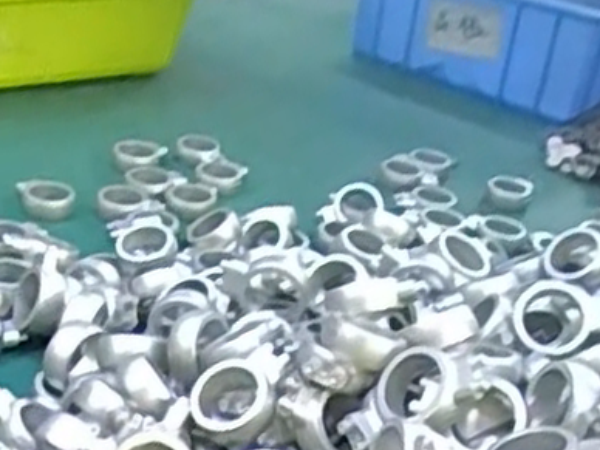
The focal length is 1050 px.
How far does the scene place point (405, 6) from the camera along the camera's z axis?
0.791 meters

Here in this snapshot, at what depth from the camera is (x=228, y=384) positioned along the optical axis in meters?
0.329

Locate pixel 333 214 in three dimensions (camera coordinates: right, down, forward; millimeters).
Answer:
(17, -6, 544)

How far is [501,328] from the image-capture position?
355 mm

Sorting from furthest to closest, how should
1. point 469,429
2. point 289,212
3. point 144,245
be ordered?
1. point 289,212
2. point 144,245
3. point 469,429

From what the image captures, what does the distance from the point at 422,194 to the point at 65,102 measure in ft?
0.773

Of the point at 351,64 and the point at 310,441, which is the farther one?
the point at 351,64

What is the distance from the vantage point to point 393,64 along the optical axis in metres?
0.819

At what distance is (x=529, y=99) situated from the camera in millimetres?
753

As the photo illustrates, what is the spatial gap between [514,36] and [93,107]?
0.298 metres

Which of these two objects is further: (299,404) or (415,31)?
(415,31)

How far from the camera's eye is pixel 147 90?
0.694 m

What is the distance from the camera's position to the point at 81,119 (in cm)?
63.6

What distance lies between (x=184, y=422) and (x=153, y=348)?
45 millimetres

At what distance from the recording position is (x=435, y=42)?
2.576 feet

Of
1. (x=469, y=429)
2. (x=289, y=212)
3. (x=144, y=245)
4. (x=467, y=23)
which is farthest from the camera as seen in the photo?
(x=467, y=23)

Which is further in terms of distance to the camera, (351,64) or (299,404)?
(351,64)

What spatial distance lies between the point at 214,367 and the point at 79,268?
12.2 cm

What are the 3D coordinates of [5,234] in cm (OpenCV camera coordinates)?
(-13.0, 0.4, 45.5)

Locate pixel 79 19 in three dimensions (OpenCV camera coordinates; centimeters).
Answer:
(-13.5, -12.6, 63.9)

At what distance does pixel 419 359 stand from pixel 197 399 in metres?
0.069

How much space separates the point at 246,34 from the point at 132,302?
43.5 centimetres

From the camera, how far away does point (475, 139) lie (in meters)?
0.703
